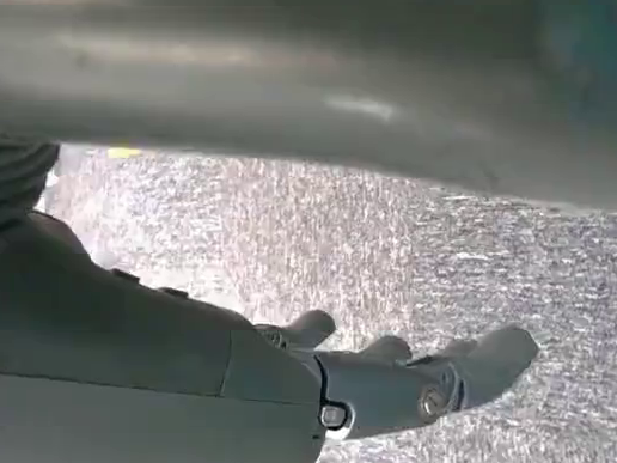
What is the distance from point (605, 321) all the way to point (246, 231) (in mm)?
813

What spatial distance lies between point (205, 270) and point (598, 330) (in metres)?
0.956

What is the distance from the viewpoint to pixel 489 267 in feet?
2.535

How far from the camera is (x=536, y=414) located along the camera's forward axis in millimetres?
707

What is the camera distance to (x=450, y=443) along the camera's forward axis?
2.655 feet

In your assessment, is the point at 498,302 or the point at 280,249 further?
the point at 280,249

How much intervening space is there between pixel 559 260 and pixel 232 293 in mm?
785

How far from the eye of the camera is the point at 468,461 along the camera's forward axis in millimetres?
785

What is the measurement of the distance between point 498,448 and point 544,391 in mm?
120

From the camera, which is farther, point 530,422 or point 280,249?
point 280,249

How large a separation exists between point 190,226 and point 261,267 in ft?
1.049

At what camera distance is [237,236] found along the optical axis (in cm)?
126.7

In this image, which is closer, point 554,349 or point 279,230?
point 554,349

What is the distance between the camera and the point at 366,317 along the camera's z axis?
95.2 centimetres

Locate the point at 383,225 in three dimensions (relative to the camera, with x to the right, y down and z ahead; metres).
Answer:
(0.138, -0.011, 0.937)

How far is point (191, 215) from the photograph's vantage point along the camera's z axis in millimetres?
1420

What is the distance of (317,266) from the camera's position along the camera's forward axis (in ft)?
3.471

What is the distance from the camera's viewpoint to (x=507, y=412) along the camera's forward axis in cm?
74.1

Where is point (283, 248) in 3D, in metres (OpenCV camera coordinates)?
(-0.048, 0.036, 1.137)

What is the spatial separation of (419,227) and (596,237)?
0.299m

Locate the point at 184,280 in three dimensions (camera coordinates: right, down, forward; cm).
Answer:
(-31.6, 12.7, 142.0)
